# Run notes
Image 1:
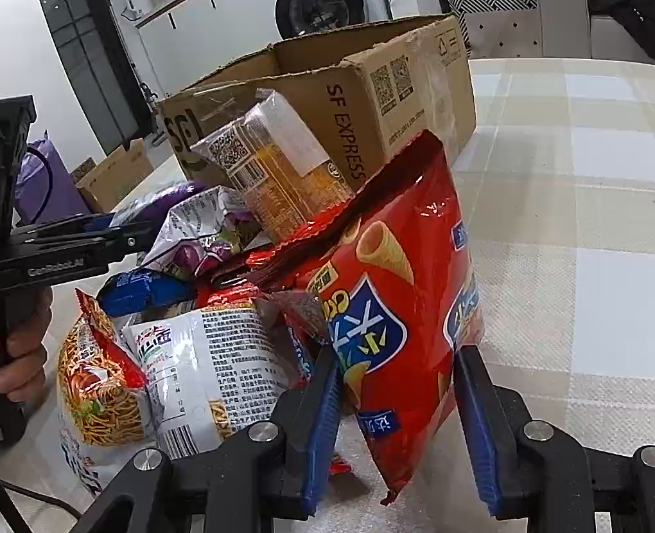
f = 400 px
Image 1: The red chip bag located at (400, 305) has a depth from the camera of 9 centimetres.
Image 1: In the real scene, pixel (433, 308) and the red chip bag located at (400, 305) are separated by 1 centimetre, point to point.
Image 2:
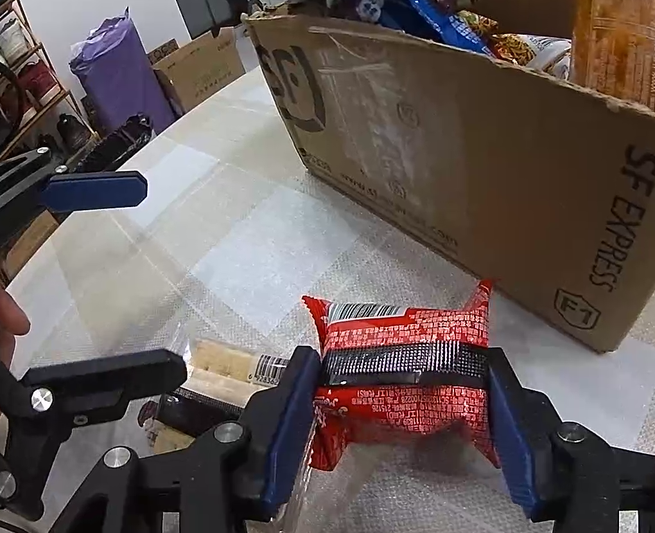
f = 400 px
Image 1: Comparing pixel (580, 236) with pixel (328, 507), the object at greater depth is pixel (580, 236).
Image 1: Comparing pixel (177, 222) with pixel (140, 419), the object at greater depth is pixel (177, 222).
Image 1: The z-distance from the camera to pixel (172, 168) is 50 centimetres.
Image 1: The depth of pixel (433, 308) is 9 centimetres.
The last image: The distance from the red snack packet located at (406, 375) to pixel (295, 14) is 13 centimetres.
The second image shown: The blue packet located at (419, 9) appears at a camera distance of 10 centimetres.
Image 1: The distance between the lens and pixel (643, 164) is 21 centimetres.
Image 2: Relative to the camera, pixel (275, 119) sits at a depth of 31 centimetres.
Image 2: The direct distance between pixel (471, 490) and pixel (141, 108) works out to 167 centimetres.
